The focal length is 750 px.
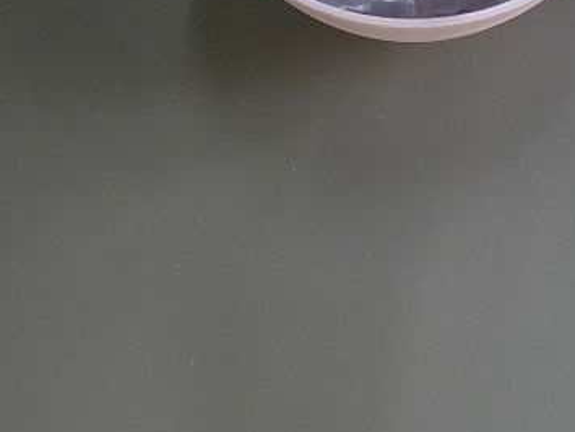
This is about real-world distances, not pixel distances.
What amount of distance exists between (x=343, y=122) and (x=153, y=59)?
4.18 inches

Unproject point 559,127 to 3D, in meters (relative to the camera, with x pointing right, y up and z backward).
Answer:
(0.135, 0.044, -0.363)

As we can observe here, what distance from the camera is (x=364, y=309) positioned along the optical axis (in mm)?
369

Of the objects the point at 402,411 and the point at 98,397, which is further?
the point at 98,397

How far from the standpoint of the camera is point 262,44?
0.393m

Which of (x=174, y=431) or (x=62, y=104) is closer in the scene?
(x=174, y=431)

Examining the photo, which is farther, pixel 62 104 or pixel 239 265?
pixel 62 104

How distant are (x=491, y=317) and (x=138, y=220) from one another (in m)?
0.184

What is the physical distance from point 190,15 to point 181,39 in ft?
0.046

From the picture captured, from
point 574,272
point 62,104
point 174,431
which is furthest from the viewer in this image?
point 62,104

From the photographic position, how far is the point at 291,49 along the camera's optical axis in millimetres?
390

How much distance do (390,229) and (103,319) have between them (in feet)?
0.497

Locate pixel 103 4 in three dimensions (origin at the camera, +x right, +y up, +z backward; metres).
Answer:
(-0.097, 0.113, -0.410)

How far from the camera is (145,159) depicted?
0.396 metres

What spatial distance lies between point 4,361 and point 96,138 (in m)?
0.122

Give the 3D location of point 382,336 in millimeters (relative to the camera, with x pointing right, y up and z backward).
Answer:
(47, -59, -366)

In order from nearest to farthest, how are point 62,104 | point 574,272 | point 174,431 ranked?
point 574,272 < point 174,431 < point 62,104

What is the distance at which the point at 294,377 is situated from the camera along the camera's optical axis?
0.371m

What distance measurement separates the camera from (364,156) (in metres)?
0.377

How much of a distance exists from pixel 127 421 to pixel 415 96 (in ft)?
0.710

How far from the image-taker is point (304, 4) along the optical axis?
29.0 cm

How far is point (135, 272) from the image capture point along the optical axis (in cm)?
39.0

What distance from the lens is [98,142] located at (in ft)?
1.318
